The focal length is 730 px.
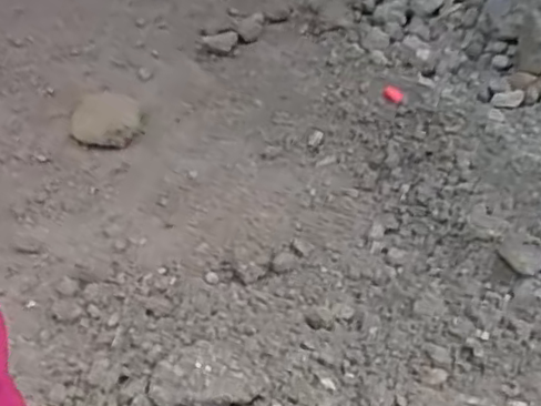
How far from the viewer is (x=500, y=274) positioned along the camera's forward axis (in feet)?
3.863

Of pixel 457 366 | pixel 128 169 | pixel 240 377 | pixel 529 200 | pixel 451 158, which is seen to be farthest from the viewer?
pixel 128 169

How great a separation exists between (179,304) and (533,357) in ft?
1.801

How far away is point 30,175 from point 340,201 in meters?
0.692

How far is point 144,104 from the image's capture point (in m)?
1.801

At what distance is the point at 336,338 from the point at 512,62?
919 mm

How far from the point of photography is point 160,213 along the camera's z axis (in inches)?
58.03

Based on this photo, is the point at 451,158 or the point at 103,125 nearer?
the point at 451,158

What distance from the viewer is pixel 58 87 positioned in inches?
75.26

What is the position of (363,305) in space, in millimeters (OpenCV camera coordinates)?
(150, 167, 1184)

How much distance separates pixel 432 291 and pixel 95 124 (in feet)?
3.056

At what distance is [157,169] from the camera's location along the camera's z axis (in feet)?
5.197

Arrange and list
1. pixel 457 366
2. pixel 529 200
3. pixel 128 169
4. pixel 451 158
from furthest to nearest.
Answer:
pixel 128 169 → pixel 451 158 → pixel 529 200 → pixel 457 366

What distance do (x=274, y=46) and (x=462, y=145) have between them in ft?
2.399

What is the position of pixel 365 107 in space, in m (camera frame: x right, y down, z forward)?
(0.214, -0.217, 1.650)

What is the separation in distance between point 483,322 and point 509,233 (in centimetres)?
18.3

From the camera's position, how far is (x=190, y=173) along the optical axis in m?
1.564

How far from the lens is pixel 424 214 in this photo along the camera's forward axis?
1.365 m

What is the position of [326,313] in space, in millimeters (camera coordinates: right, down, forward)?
(90, 177, 1164)

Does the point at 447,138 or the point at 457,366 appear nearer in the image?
the point at 457,366

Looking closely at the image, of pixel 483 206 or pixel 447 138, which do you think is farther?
pixel 447 138

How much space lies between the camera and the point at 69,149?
66.74 inches

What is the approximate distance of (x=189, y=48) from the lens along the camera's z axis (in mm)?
2055
